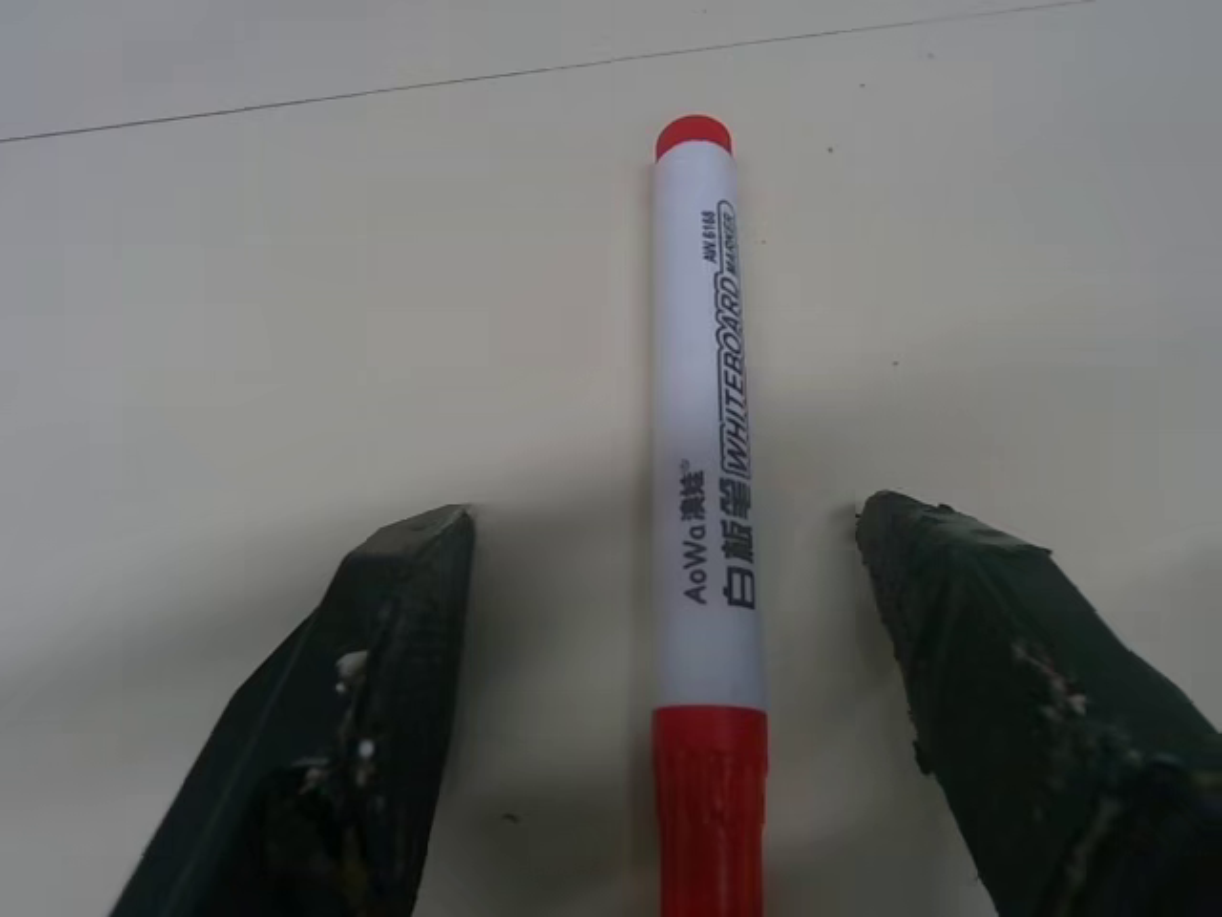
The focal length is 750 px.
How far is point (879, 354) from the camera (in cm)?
12.4
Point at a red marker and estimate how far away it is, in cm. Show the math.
Pixel: (707, 423)
Edges: (653, 515), (751, 515)
Size in pixels = 751 - 653 = 98 px
Physical size ≈ 1.3 cm
Depth = focal length · physical size / size in pixels = 750 · 1.3 / 98 = 9.9 cm
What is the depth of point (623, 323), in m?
0.126
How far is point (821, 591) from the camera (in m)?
0.105
